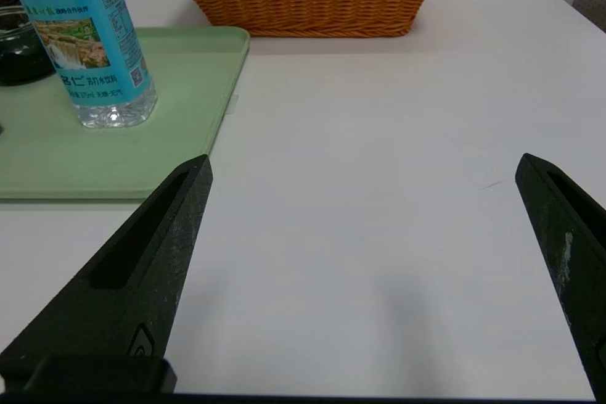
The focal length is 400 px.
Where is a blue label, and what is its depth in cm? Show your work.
Location: (82, 22)
Endpoints: (48, 56), (133, 27)
Apparent size = √((133 - 48)² + (56 - 27)²) = 90 px
Actual size ≈ 6.1 cm
Distance = focal length × actual size / apparent size = 400 × 6.1 / 90 = 27.1 cm
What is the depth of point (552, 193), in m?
0.10
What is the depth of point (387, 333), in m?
0.20
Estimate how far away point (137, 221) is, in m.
0.09
